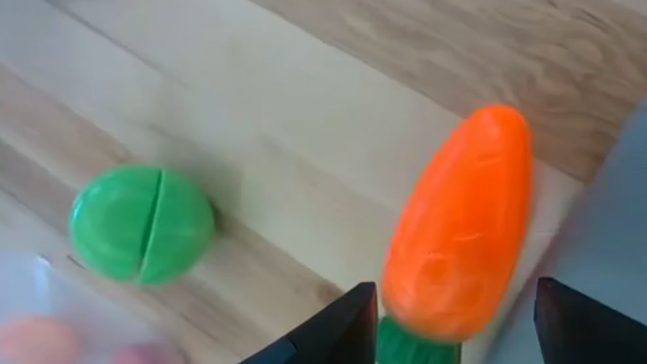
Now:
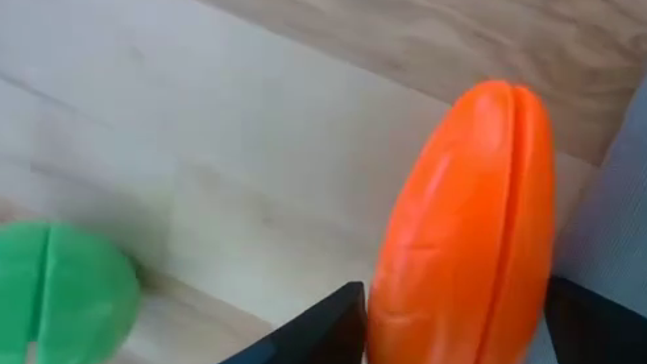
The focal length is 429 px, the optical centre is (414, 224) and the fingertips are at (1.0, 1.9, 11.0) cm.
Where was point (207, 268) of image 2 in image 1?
[266, 216]
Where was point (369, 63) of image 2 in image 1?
[398, 76]
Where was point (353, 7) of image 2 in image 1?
[387, 34]
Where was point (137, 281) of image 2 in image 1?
[214, 219]
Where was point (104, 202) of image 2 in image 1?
[198, 157]
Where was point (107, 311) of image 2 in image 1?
[190, 233]
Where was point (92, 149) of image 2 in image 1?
[194, 117]
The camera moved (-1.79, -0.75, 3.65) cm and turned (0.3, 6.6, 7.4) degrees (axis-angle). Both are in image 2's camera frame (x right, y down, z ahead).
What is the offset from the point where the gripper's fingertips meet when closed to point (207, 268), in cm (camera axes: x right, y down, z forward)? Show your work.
Match in image 1: (266, 216)
Lens distortion: small
Without the rotation = (266, 216) rotated by (-0.3, -6.6, -7.4) degrees = (209, 241)
Shift in y = 241 - 268 = -27 px
Pixels from centre = 241 - 224 = 17 px
Depth = (focal length * move down - pixels from centre * move ahead) / shift = (429 * (-0.75) - 17 * 3.65) / (-27) = (-321.75 - 62.05) / (-27) = -383.8 / (-27) = 14.2 cm
Right of the camera = (x - centre x) * depth / focal length = (207 - 414) * 14.2 / 429 = -6.9 cm
Down from the camera = (y - centre y) * depth / focal length = (268 - 224) * 14.2 / 429 = 1.5 cm
From the fingertips = (right, down, depth) - fingertips = (-6.9, 1.5, 14.2) - (1.0, 1.9, 11.0) = (-7.9, -0.4, 3.2) cm
Between the fingers? no
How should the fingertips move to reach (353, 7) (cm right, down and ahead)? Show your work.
Match in image 1: (387, 34)
Lens distortion: small
Without the rotation = (387, 34) rotated by (-0.3, -6.6, -7.4) degrees = (312, 42)
Shift in x = 312 - 353 = -41 px
Pixels from centre = 312 - 414 = -102 px
Depth = (focal length * move right - pixels from centre * move ahead) / shift = (429 * (-1.79) - (-102) * 3.65) / (-41) = (-767.91 - (-372.3)) / (-41) = -395.61 / (-41) = 9.6 cm
Right of the camera = (x - centre x) * depth / focal length = (353 - 414) * 9.6 / 429 = -1.4 cm
Down from the camera = (y - centre y) * depth / focal length = (7 - 224) * 9.6 / 429 = -4.9 cm
From the fingertips = (right, down, depth) - fingertips = (-1.4, -4.9, 9.6) - (1.0, 1.9, 11.0) = (-2.4, -6.8, -1.4) cm
Between the fingers? no
